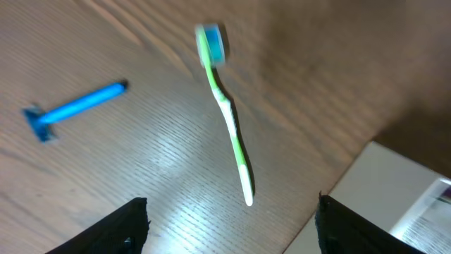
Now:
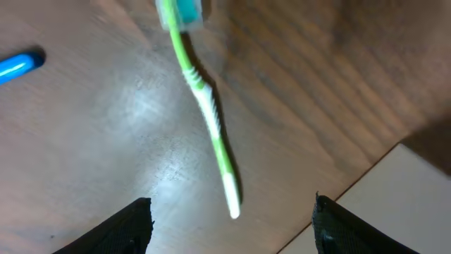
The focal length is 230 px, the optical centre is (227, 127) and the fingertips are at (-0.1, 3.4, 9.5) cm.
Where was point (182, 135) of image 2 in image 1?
[210, 139]
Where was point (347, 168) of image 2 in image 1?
[334, 163]
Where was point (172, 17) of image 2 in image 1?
[207, 58]
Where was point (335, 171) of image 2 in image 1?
[325, 165]
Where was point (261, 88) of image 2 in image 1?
[263, 102]
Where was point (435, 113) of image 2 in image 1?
[390, 116]
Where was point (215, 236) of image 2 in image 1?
[234, 228]
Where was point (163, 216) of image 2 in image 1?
[192, 208]
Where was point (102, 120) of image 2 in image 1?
[156, 126]
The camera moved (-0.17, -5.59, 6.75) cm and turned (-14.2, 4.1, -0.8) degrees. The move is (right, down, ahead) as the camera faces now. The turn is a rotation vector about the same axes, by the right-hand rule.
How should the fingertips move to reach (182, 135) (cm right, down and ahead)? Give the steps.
Match in image 1: (210, 139)
Lens distortion: small
With the camera's turn undone = (210, 139) rotated by (14.2, -4.1, 0.8) degrees = (193, 81)
Parallax in y = 81 - 135 = -54 px
Pixels from centre = 81 - 127 = -46 px
Depth = (focal length * move down - pixels from centre * move ahead) / parallax = (230 * (-5.59) - (-46) * 6.75) / (-54) = (-1285.7 - (-310.5)) / (-54) = -975.2 / (-54) = 18.1 cm
Right of the camera = (x - centre x) * depth / focal length = (182 - 227) * 18.1 / 230 = -3.5 cm
Down from the camera = (y - centre y) * depth / focal length = (135 - 127) * 18.1 / 230 = 0.6 cm
From the fingertips = (right, down, depth) - fingertips = (-3.5, 0.6, 18.1) - (-0.1, 3.4, 9.5) = (-3.4, -2.8, 8.6) cm
If I closed now, would that point be between the fingertips? no
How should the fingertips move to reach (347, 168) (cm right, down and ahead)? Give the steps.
Match in image 1: (334, 163)
Lens distortion: small
With the camera's turn undone = (334, 163) rotated by (14.2, -4.1, 0.8) degrees = (314, 107)
Parallax in y = 107 - 168 = -61 px
Pixels from centre = 107 - 127 = -20 px
Depth = (focal length * move down - pixels from centre * move ahead) / parallax = (230 * (-5.59) - (-20) * 6.75) / (-61) = (-1285.7 - (-135)) / (-61) = -1150.7 / (-61) = 18.9 cm
Right of the camera ≈ 10.0 cm
Down from the camera ≈ 3.5 cm
From the fingertips = (right, down, depth) - fingertips = (10.0, 3.5, 18.9) - (-0.1, 3.4, 9.5) = (10.1, 0.1, 9.4) cm
If I closed now, would that point be between the fingertips? no
